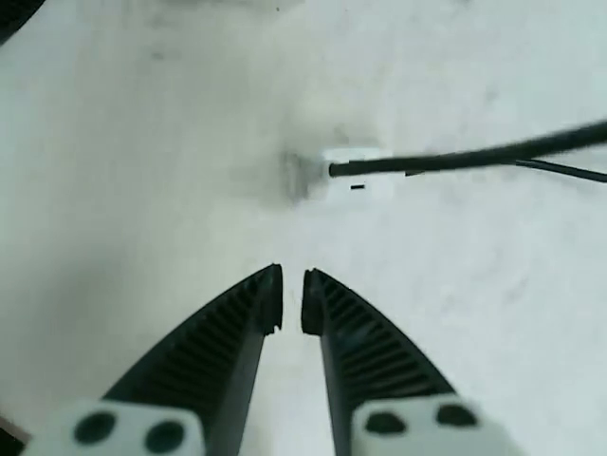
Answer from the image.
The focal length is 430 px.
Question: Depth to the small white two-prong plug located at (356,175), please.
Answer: 21.2 cm

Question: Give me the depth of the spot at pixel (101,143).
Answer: 20.9 cm

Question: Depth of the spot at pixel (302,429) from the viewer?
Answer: 22.2 cm

